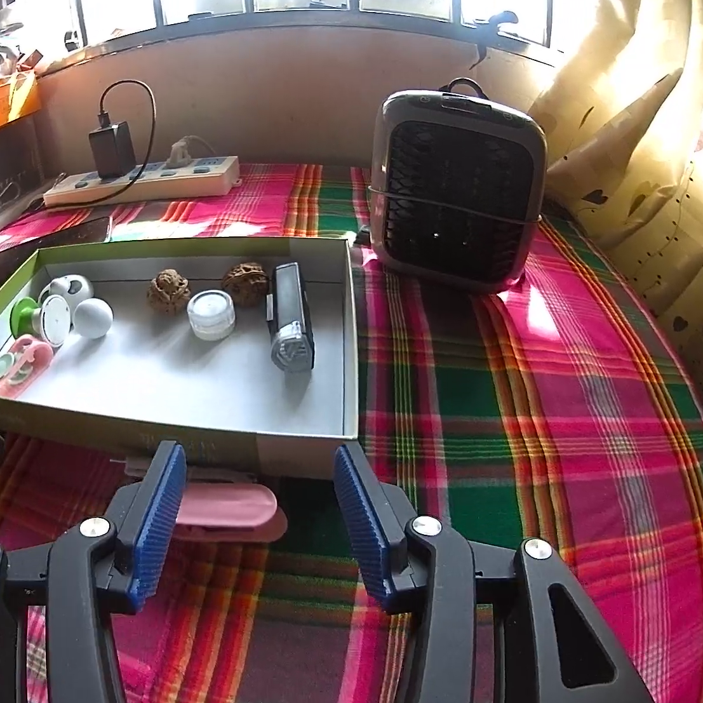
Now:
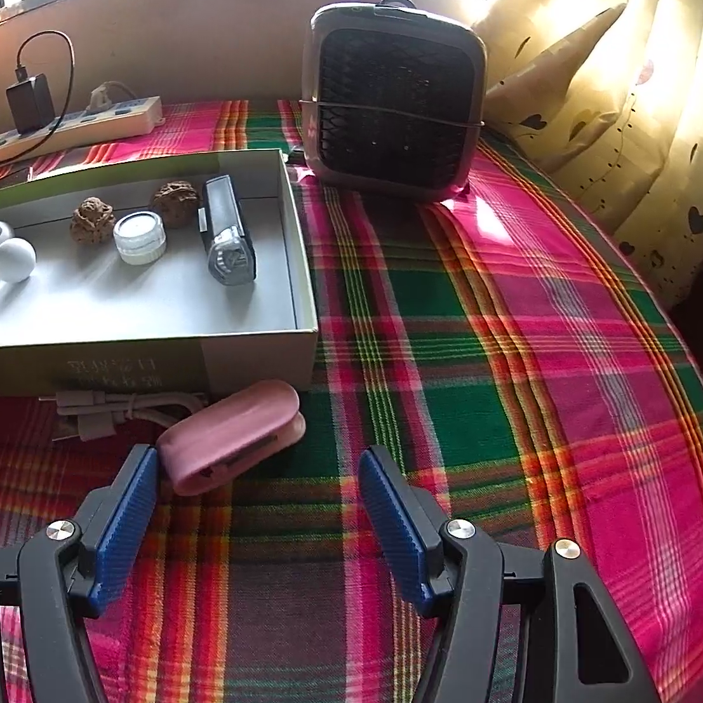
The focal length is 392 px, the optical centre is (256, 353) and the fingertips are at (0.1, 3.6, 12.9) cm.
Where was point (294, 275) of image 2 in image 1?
[348, 371]
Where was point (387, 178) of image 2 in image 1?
[445, 270]
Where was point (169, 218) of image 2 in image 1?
[240, 298]
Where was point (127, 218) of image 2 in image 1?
[201, 295]
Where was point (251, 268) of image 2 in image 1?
[309, 359]
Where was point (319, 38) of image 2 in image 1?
[389, 126]
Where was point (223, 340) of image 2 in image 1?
[277, 438]
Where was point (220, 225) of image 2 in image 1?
[285, 316]
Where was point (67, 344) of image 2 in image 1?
[141, 422]
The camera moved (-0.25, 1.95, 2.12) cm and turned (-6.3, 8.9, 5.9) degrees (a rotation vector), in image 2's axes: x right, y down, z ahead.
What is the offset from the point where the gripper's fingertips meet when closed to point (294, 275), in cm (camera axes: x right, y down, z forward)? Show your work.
Same point in image 1: (348, 371)
Lens distortion: small
Without the rotation = (348, 371) rotated by (6.3, -8.9, -5.9) degrees = (285, 322)
Disparity in y = 322 - 275 = 47 px
Pixels from centre = 322 - 353 = -31 px
Depth = (focal length * move down - pixels from centre * move ahead) / disparity = (392 * 1.95 - (-31) * 2.12) / 47 = (764.4 - (-65.72)) / 47 = 830.12 / 47 = 17.7 cm
Right of the camera = (x - centre x) * depth / focal length = (294 - 256) * 17.7 / 392 = 1.7 cm
Down from the camera = (y - centre y) * depth / focal length = (275 - 353) * 17.7 / 392 = -3.5 cm
Offset = (right, down, depth) - fingertips = (1.7, -3.5, 17.7) - (0.1, 3.6, 12.9) = (1.6, -7.1, 4.8) cm
Between the fingers? no
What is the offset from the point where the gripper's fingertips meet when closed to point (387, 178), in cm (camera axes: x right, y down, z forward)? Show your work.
Same point in image 1: (445, 270)
Lens distortion: too large to triangulate
Estimated depth ~ 22.3 cm
Right of the camera ~ 8.4 cm
Down from the camera ~ -11.2 cm
Offset = (right, down, depth) - fingertips = (8.4, -11.2, 22.3) - (0.1, 3.6, 12.9) = (8.3, -14.8, 9.4) cm
Between the fingers? no
